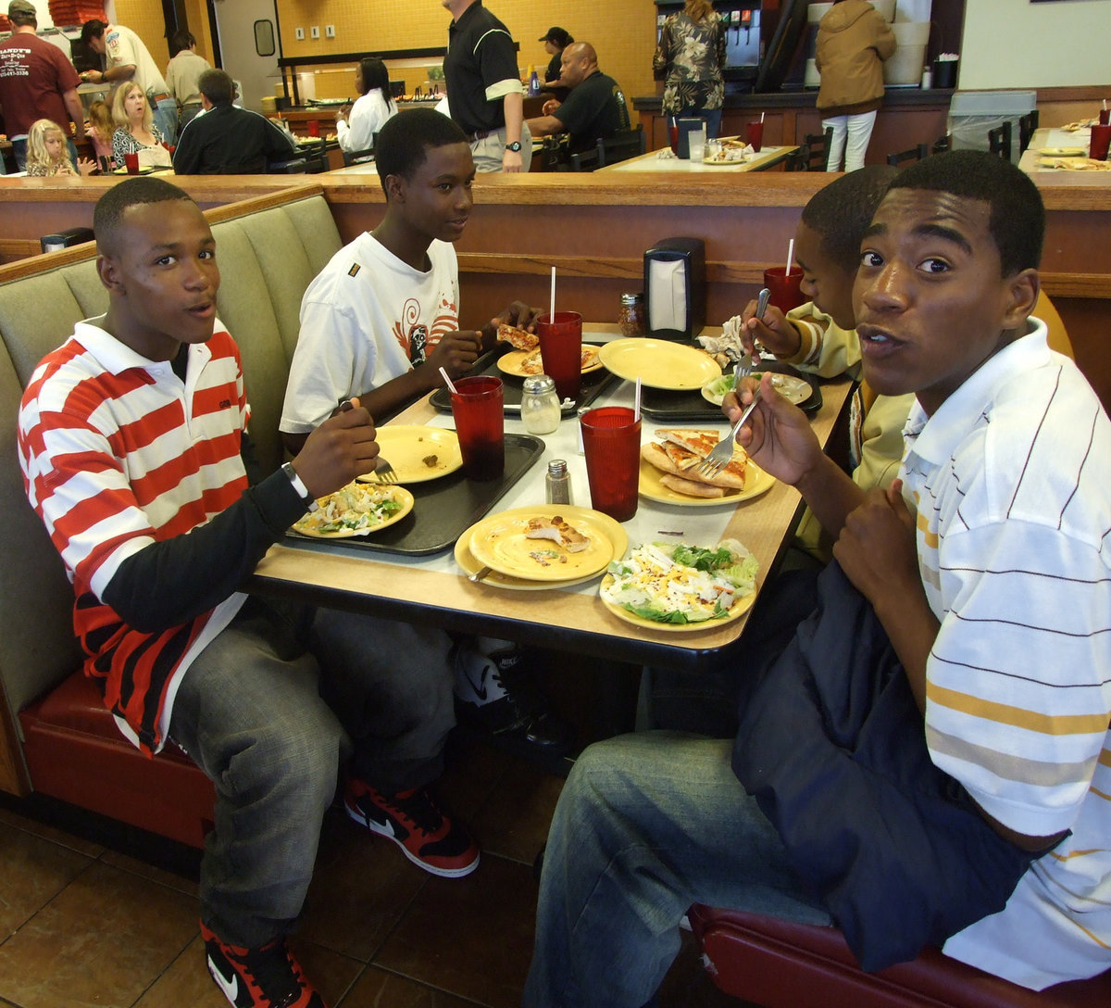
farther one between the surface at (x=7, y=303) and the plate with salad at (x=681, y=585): the surface at (x=7, y=303)
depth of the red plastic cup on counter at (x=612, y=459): 1.73 meters
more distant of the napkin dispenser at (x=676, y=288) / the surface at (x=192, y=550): the napkin dispenser at (x=676, y=288)
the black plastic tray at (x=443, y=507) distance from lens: 1.83 meters
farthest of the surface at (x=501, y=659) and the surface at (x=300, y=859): the surface at (x=501, y=659)
